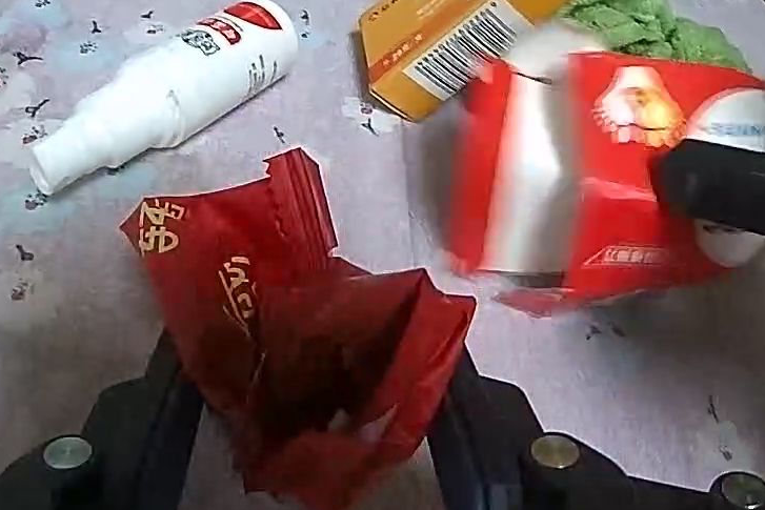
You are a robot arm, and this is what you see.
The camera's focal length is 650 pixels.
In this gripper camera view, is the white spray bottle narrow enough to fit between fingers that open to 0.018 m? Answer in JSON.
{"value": false}
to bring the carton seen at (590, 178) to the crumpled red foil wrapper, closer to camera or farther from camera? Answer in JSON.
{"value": "closer"}
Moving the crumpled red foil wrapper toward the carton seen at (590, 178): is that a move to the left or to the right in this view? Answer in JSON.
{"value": "right"}
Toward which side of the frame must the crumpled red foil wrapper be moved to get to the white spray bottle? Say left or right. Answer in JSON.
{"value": "left"}
